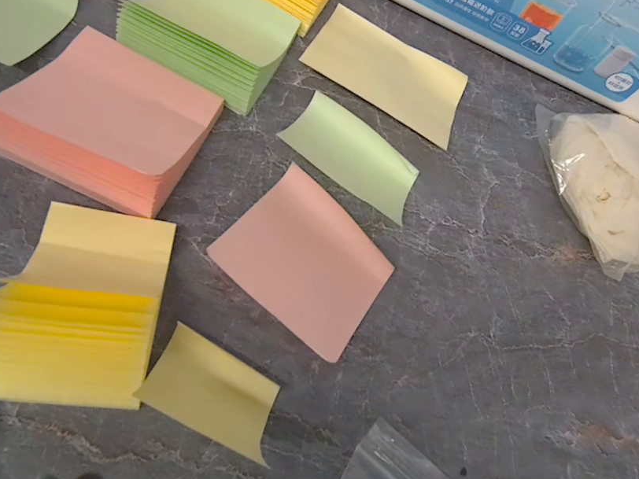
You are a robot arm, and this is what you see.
Would the gripper, opening to 0.1 metres, be too small for the pink page at (294, 251)? Yes or no? no
Which 3D move takes the green page at (341, 146) to the pink page at (294, 251), stated as camera left/right, up/down and forward/back distances? Round it. 0.02 metres to the left / 0.05 metres down / 0.04 metres back
